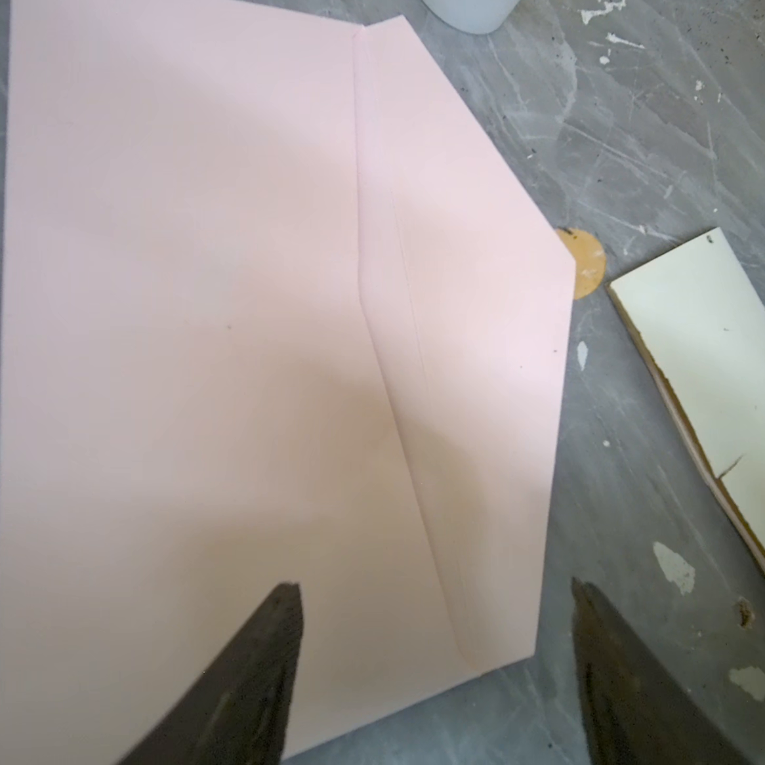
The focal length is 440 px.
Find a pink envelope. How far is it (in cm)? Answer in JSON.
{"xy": [291, 266], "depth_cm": 14.0}
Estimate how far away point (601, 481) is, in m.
0.162
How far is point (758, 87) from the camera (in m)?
0.292
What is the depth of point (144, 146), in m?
0.133
